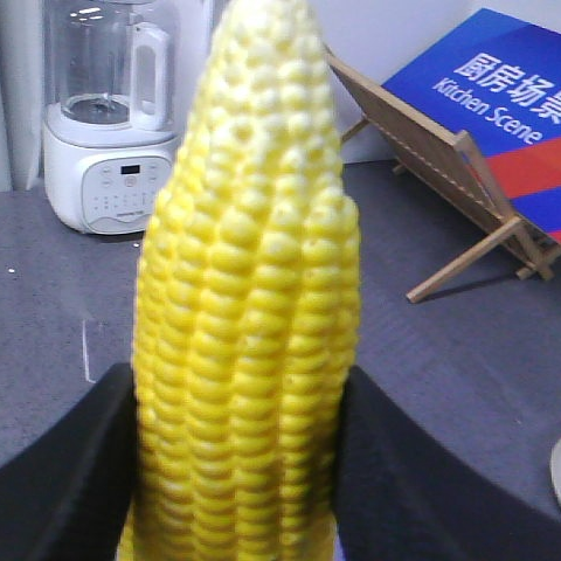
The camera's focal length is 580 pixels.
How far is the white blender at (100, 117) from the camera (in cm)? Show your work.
Actual size ≈ 20.1 cm
Edges: (46, 117), (172, 117)
Size in pixels = 172 - 46 = 126 px
Depth = focal length * actual size / size in pixels = 580 * 20.1 / 126 = 92.5 cm
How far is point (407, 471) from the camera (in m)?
0.077
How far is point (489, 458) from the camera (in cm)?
67.1
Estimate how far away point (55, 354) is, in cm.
71.3
